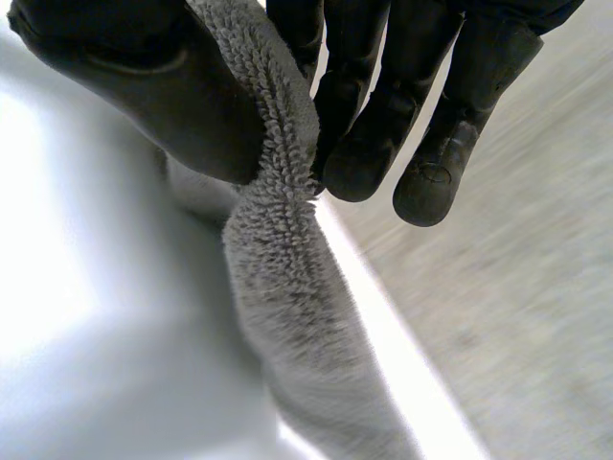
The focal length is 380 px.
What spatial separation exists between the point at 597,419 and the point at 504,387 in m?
0.105

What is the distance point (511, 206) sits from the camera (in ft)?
1.818

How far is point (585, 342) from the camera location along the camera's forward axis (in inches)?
19.32

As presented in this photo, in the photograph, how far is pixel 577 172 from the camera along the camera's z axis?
515 millimetres

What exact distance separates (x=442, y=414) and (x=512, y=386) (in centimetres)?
10.7

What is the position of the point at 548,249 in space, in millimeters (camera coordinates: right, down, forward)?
(343, 32, 524)

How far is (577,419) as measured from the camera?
1.600 ft

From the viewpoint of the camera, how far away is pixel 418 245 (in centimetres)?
62.5

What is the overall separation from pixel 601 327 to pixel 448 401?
228 mm

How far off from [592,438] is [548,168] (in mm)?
358

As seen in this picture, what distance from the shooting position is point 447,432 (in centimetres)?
50.7

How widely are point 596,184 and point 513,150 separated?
11.3 centimetres

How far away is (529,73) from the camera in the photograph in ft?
1.834

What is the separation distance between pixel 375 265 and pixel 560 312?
0.275 metres

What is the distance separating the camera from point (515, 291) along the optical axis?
0.541m

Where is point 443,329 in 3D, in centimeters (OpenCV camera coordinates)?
(22.0, 16.0, 58.9)

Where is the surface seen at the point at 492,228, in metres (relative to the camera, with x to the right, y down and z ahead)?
(0.285, 0.003, 0.566)

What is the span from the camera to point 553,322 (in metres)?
0.512
